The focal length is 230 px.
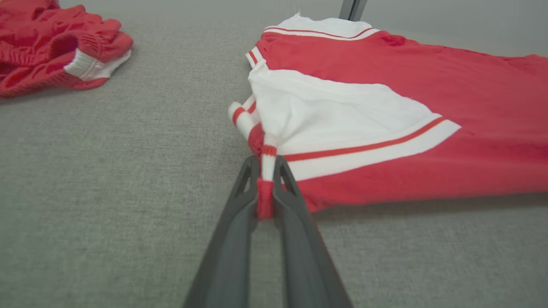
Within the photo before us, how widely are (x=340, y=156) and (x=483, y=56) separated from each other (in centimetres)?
31.7

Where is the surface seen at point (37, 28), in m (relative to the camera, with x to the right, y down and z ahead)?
(-0.246, -0.130, 0.213)

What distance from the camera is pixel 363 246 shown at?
0.441 feet

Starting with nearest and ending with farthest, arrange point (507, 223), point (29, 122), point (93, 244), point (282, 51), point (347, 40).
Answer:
point (93, 244)
point (507, 223)
point (29, 122)
point (282, 51)
point (347, 40)

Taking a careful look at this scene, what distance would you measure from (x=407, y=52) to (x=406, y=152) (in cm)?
19.8

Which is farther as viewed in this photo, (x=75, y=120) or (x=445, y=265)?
(x=75, y=120)

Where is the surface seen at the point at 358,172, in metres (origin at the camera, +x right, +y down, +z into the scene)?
(0.050, 0.011, 0.133)

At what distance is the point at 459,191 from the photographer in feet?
0.464

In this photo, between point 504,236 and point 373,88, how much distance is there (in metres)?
0.147

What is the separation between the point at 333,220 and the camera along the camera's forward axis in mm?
142

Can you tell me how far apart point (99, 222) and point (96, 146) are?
0.060 meters

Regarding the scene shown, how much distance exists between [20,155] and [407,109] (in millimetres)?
302

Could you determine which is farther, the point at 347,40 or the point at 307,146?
the point at 347,40

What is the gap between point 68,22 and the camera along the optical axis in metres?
0.228

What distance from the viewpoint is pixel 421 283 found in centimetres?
12.5

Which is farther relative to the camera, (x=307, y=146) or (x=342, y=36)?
(x=342, y=36)

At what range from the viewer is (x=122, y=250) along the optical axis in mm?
124

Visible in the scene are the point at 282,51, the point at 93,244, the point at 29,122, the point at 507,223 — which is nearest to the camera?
the point at 93,244

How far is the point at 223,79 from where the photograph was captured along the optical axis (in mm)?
213

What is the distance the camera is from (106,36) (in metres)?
0.210

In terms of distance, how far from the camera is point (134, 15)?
322 mm

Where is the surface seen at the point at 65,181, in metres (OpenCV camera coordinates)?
(-0.137, 0.018, 0.143)

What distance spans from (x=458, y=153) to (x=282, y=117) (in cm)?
13.3
